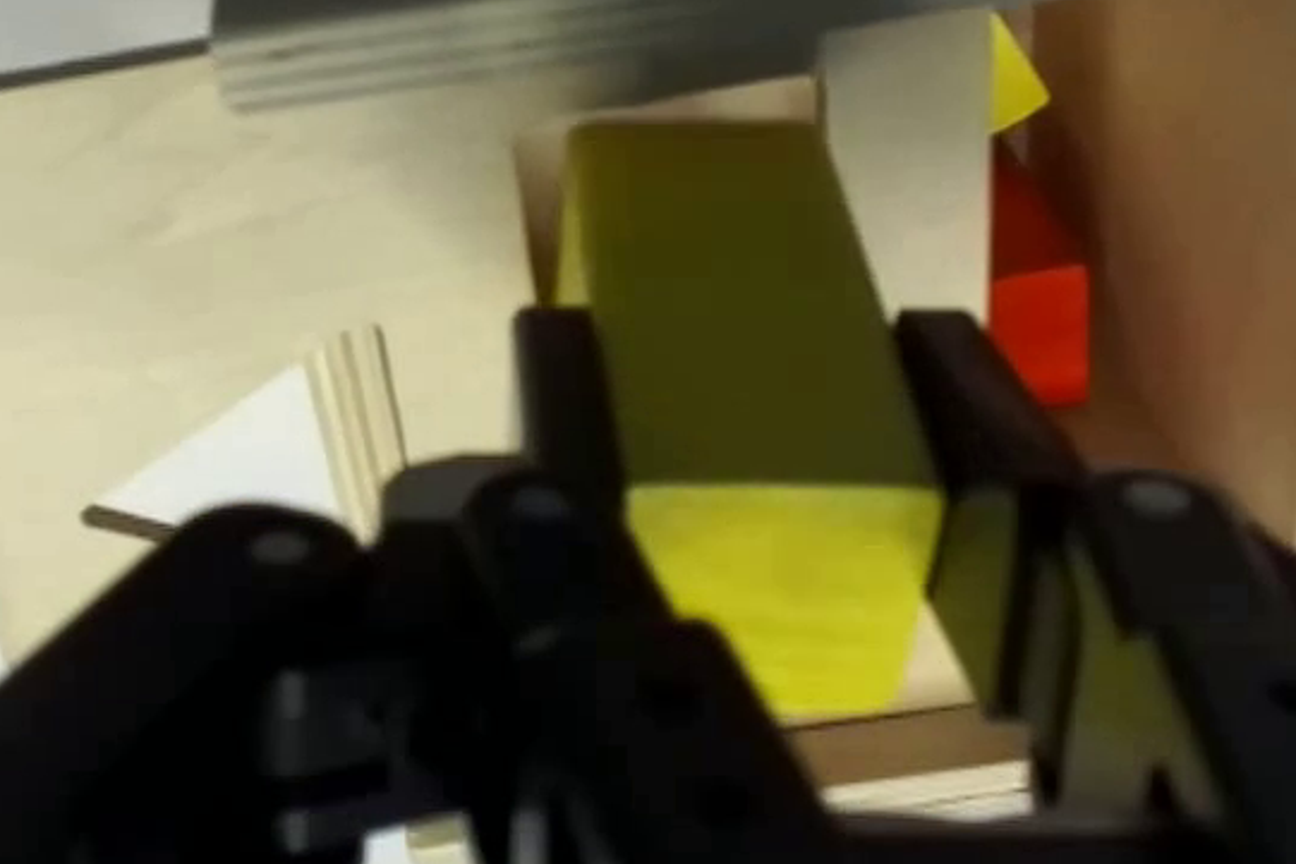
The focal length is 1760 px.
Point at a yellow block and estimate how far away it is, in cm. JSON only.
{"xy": [772, 451], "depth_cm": 14.9}
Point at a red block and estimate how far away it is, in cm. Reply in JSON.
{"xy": [1038, 259], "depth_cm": 28.9}
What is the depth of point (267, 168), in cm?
19.3
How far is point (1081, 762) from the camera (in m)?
0.120
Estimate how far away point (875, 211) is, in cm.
19.8
